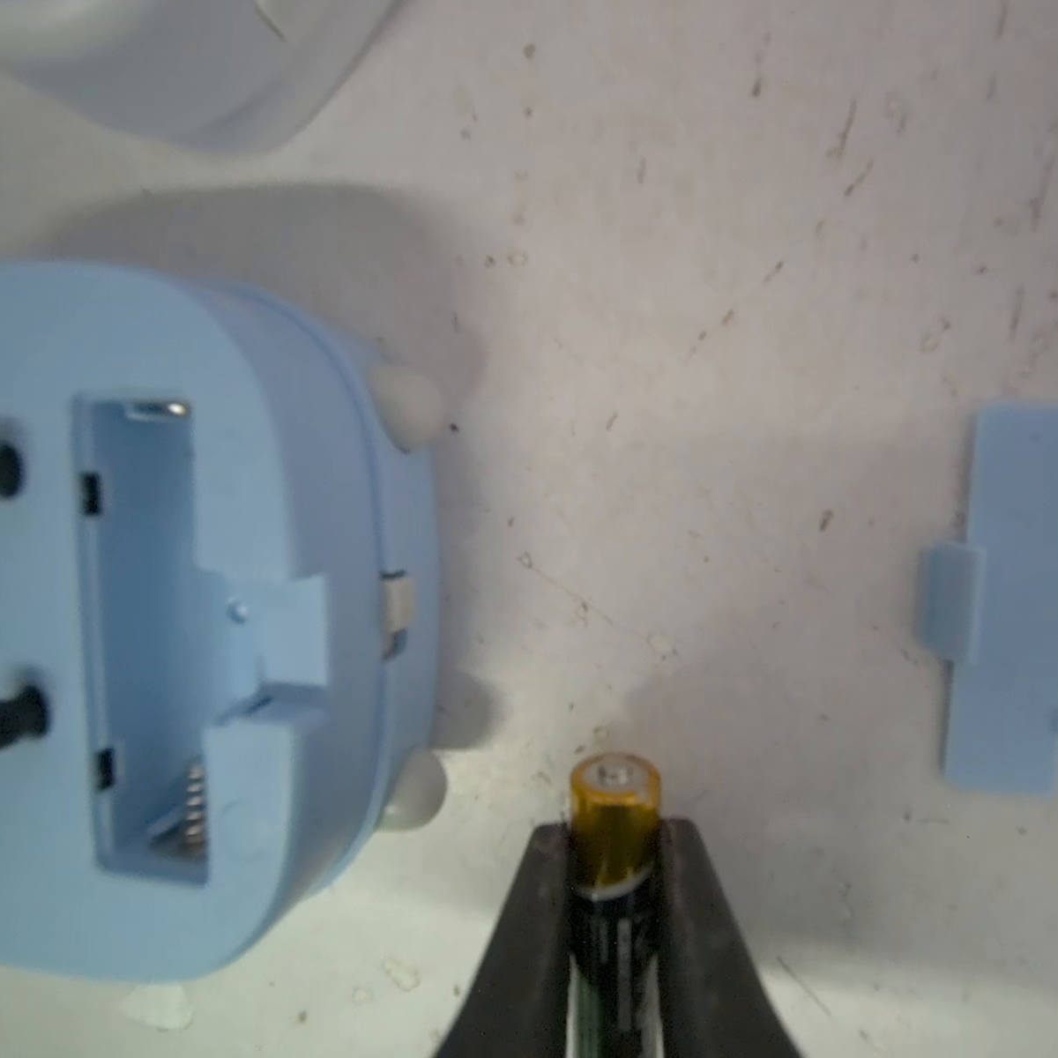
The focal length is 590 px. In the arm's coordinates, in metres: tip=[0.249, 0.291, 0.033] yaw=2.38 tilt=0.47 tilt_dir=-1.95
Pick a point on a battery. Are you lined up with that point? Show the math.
Battery: at (613, 797)
Spot straight below the gripper: (612, 854)
Gap right in the picture ≈ 0.002 m
Gap up in the picture ≈ 0.013 m
Picture right, in the arm's axes = (cos(yaw), sin(yaw)) = (cos(2.38), sin(2.38)) = (-0.724, 0.690)
Picture up, in the arm's axes = (-sin(yaw), cos(yaw)) = (-0.690, -0.724)
Move = gap right · picture right + gap up · picture up = 0.002 · (-0.724, 0.690) + 0.013 · (-0.690, -0.724) = (-0.010, -0.008) m
Target = tip + move = (0.249, 0.291) + (-0.010, -0.008) = (0.239, 0.283) m
Distance to move = √((-0.010)² + (-0.008)²) = 0.013 m
Lined up (within 0.02 m)? 0.013 < 0.02, so yes
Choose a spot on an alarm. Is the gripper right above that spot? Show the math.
Alarm: at (93, 595)
Spot straight below the gripper: (612, 854)
Gap right in the picture ≈ -0.062 m
Gap up in the picture ≈ 0.040 m
Picture right, in the arm's axes = (cos(yaw), sin(yaw)) = (cos(2.38), sin(2.38)) = (-0.724, 0.690)
Picture up, in the arm's axes = (-sin(yaw), cos(yaw)) = (-0.690, -0.724)
Move = gap right · picture right + gap up · picture up = -0.062 · (-0.724, 0.690) + 0.040 · (-0.690, -0.724) = (0.017, -0.072) m
Target = tip + move = (0.249, 0.291) + (0.017, -0.072) = (0.266, 0.219) m
Distance to move = √(0.017² + (-0.072)²) = 0.074 m
Lined up (within 0.02 m)? 0.074 ≥ 0.02, so no
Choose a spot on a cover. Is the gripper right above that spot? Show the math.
Cover: at (1007, 606)
Spot straight below the gripper: (612, 854)
Gap right in the picture ≈ 0.061 m
Gap up in the picture ≈ 0.037 m
Picture right, in the arm's axes = (cos(yaw), sin(yaw)) = (cos(2.38), sin(2.38)) = (-0.724, 0.690)
Picture up, in the arm's axes = (-sin(yaw), cos(yaw)) = (-0.690, -0.724)
Move = gap right · picture right + gap up · picture up = 0.061 · (-0.724, 0.690) + 0.037 · (-0.690, -0.724) = (-0.070, 0.015) m
Target = tip + move = (0.249, 0.291) + (-0.070, 0.015) = (0.179, 0.306) m
Distance to move = √((-0.070)² + 0.015²) = 0.072 m
Lined up (within 0.02 m)? 0.072 ≥ 0.02, so no
